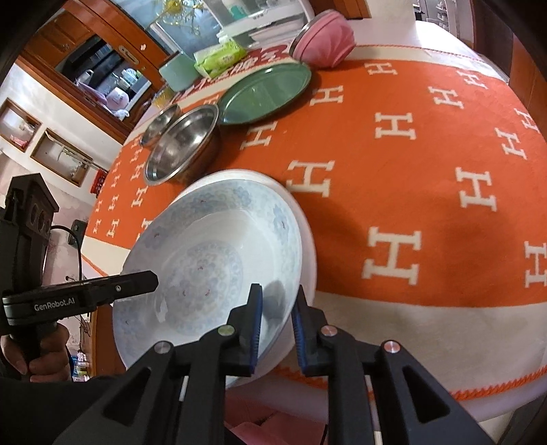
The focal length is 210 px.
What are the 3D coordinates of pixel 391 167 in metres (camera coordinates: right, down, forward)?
(0.112, -0.065, 0.169)

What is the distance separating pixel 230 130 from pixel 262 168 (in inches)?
4.69

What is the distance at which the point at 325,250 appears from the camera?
0.17 meters

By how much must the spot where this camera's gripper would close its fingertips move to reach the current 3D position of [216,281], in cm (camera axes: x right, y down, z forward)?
(-4.9, 0.1, 3.8)

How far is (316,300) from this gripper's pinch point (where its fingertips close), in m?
0.05

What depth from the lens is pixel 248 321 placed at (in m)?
0.09

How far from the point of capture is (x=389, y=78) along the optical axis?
20.5 cm

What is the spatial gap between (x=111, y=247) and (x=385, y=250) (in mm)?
493

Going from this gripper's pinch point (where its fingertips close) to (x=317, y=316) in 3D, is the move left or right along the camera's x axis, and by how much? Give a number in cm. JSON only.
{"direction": "right", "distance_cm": 1.9}

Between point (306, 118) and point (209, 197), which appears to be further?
point (306, 118)

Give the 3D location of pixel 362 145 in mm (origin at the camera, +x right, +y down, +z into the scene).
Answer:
(92, -93, 189)

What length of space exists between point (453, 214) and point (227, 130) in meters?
0.32

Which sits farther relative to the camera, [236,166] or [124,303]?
[236,166]

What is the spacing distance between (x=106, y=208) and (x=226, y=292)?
547 millimetres

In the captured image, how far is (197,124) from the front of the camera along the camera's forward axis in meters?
0.30

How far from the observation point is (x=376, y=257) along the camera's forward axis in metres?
0.15

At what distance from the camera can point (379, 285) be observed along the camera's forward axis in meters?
0.14

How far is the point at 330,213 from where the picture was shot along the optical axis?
0.18 meters

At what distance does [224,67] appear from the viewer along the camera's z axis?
43.1 centimetres

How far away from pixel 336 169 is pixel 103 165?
2016 millimetres

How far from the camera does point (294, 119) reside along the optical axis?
243 mm

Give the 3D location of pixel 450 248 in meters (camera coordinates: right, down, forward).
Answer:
(0.143, 0.010, 0.125)

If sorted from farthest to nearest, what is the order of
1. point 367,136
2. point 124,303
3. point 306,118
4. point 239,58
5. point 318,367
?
point 239,58 → point 306,118 → point 367,136 → point 124,303 → point 318,367

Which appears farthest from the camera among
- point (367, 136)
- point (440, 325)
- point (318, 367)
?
point (367, 136)

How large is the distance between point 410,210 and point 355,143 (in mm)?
93

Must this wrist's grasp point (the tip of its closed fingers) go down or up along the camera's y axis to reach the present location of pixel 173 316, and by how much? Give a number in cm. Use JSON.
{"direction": "down", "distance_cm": 3.8}
